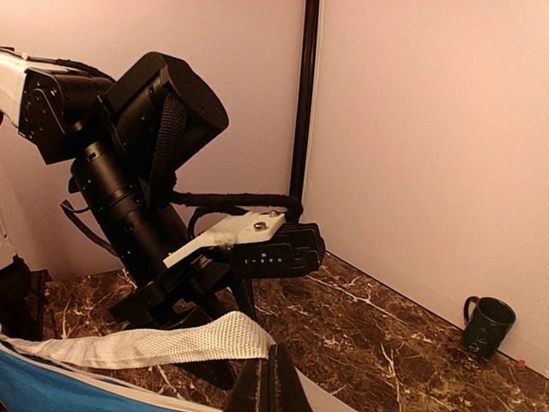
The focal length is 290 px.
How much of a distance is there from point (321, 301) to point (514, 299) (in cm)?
40.5

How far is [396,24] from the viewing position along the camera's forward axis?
1.809 ft

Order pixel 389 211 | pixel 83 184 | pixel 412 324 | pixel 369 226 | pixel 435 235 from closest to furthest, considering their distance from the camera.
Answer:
1. pixel 83 184
2. pixel 412 324
3. pixel 435 235
4. pixel 389 211
5. pixel 369 226

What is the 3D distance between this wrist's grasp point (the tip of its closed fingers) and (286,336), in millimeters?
419

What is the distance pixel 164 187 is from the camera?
0.182 meters

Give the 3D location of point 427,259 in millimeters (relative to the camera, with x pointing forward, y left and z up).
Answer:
(576, -355, -116)

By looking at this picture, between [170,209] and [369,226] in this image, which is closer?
[170,209]

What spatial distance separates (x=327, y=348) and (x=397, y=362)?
12.6cm

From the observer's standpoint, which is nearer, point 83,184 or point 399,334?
point 83,184

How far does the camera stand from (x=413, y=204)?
1.971ft

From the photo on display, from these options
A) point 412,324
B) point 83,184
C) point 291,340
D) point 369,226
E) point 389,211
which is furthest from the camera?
point 369,226

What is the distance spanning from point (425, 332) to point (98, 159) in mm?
593

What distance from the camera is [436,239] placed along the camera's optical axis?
1.830 feet

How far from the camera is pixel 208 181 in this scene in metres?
0.744

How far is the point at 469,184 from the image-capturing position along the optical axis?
486 millimetres

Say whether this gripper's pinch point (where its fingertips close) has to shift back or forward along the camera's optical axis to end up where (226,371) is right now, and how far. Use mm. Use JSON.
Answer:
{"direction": "forward", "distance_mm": 92}

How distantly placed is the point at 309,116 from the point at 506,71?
1.839 feet

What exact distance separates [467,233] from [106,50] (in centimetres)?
83.4

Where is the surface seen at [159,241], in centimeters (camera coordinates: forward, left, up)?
(18.9, 7.2, -2.3)

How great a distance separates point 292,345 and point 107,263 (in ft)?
1.582

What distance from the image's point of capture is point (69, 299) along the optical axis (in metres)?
0.479

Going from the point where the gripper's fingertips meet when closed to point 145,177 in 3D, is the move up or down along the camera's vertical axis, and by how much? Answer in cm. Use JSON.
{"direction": "up", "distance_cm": 7.1}

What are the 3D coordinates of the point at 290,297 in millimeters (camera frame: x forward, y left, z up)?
(589, -50, -187)

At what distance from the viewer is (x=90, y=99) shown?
185 mm

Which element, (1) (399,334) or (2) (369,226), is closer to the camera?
(1) (399,334)

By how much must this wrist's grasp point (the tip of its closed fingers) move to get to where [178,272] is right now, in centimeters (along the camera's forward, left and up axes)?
(8.2, 5.5, 1.1)

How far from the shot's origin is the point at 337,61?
2.365ft
